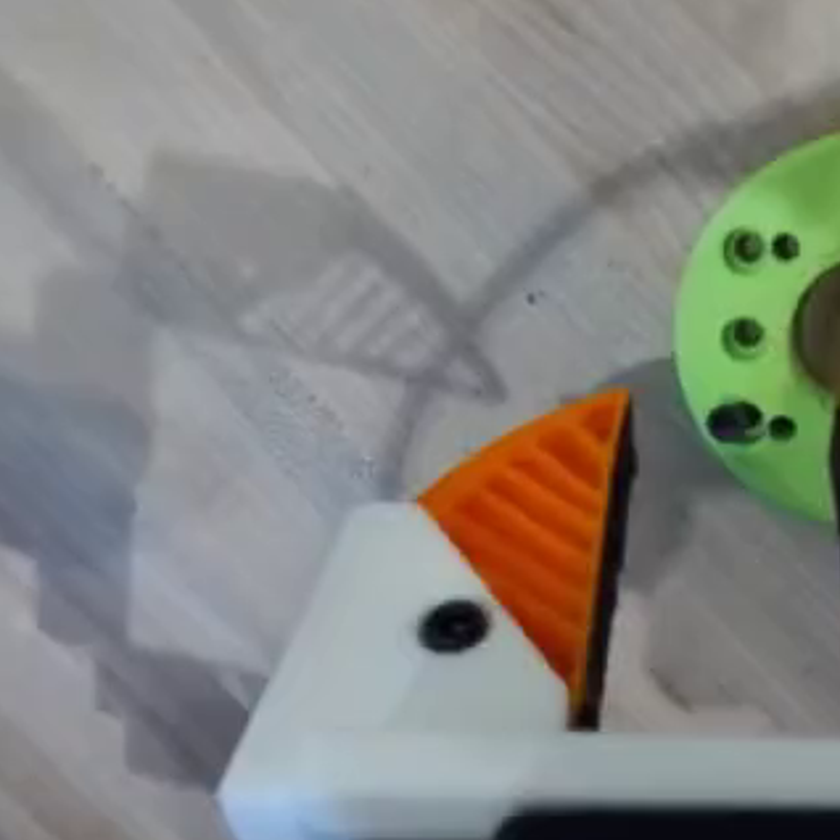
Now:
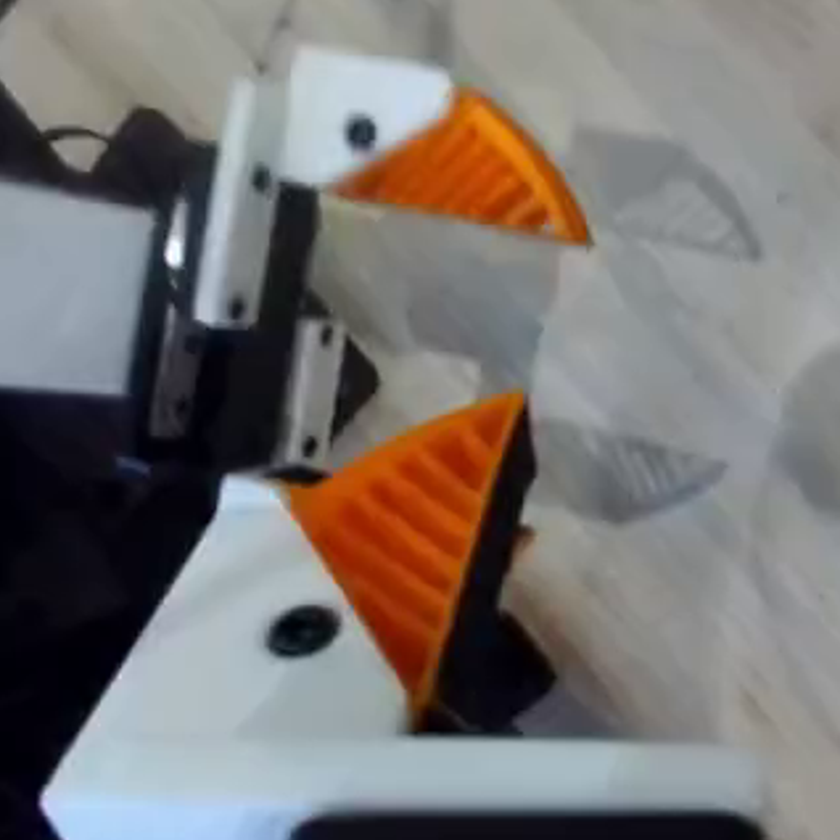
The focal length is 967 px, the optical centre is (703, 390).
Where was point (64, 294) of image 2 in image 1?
out of view
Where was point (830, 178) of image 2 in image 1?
[618, 264]
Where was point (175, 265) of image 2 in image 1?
out of view
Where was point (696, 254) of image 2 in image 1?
[390, 388]
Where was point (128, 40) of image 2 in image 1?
out of view
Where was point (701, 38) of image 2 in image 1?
out of view
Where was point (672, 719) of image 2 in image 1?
out of view
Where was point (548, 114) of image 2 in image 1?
[101, 129]
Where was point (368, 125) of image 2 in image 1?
out of view
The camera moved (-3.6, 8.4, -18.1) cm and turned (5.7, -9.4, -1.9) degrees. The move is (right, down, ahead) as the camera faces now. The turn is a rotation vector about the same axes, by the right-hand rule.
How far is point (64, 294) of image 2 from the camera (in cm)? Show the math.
Match in image 1: out of view, so can't triangulate
Estimated depth ~ 27.1 cm
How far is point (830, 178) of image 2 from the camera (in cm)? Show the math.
Match in image 1: (618, 264)
Lens distortion: small
Without the rotation = (618, 264) rotated by (-5.7, 9.4, 1.9) degrees = (780, 361)
Shift in y = 361 - 178 = 183 px
Pixels from centre = 361 - 390 = -29 px
Depth = (focal length * move down - pixels from centre * move ahead) / shift = (967 * 8.4 - (-29) * (-18.1)) / 183 = (8122.8 - 524.9) / 183 = 7597.9 / 183 = 41.5 cm
